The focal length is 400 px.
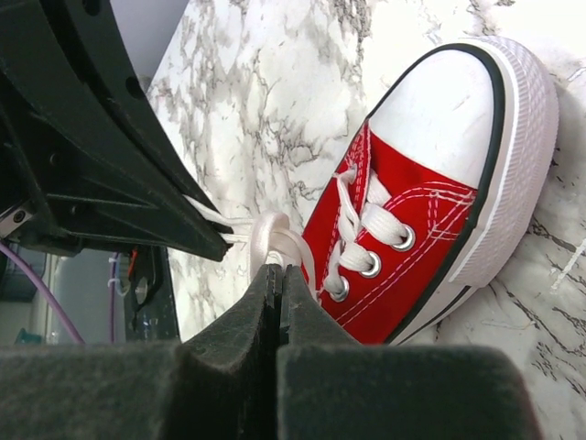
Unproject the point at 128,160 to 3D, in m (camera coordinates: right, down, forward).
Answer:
(-0.065, -0.023, 0.158)

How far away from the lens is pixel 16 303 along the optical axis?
2.288 m

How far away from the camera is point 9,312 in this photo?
225.6 cm

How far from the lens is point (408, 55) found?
21.4 cm

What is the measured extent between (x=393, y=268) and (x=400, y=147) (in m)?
0.046

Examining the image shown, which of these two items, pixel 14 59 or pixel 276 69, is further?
pixel 276 69

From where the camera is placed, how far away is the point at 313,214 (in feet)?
0.688

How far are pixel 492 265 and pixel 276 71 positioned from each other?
23.8 centimetres

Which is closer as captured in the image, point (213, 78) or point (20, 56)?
point (20, 56)

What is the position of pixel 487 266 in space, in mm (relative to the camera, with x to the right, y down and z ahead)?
(72, 17, 144)

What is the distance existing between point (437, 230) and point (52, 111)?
14.0 cm

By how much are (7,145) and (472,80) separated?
0.172 metres

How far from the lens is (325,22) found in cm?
28.1

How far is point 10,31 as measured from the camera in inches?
4.87

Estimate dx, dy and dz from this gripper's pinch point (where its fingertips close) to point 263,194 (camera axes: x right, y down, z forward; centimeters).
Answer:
(-2.0, -3.9, 15.5)

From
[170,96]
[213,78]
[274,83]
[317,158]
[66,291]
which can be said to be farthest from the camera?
[66,291]

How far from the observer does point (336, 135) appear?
0.250m

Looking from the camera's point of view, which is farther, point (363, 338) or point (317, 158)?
point (317, 158)

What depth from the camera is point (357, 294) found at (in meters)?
0.149

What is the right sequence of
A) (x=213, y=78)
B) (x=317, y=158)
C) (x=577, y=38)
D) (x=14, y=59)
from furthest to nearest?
(x=213, y=78)
(x=317, y=158)
(x=577, y=38)
(x=14, y=59)

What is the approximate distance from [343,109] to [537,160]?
13.7cm

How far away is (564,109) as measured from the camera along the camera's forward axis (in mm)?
149

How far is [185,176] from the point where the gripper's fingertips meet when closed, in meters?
0.064

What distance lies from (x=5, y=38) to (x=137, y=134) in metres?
0.051

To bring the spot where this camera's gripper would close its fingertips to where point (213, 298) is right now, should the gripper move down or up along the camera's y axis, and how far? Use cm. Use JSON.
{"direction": "down", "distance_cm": 4.6}

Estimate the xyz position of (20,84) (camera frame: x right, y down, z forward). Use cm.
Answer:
(-8.9, -4.4, 13.0)

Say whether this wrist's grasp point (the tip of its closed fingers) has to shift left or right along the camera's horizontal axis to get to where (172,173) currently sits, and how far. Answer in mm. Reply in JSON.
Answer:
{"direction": "left", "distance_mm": 48}
